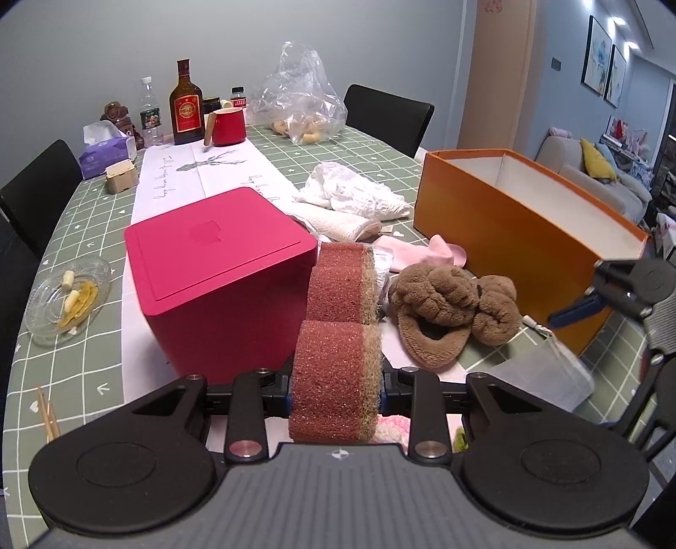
Question: Tell me if the red box at <220, 270> is farther away than the point at <587, 167>. (Y/N)
Answer: N.

Question: What's the range from the camera to the point at <573, 125>?
Answer: 215.5 centimeters.

Question: Say the depth of the point at <282, 325>.
Answer: 21.9 centimeters.

